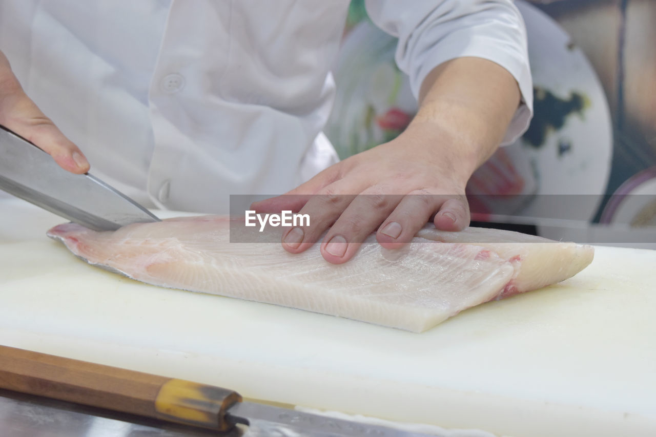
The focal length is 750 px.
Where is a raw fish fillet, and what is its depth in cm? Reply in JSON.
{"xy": [323, 283], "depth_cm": 56.4}
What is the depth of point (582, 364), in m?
0.488
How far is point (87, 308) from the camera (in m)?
0.556
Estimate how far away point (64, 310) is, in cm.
55.2
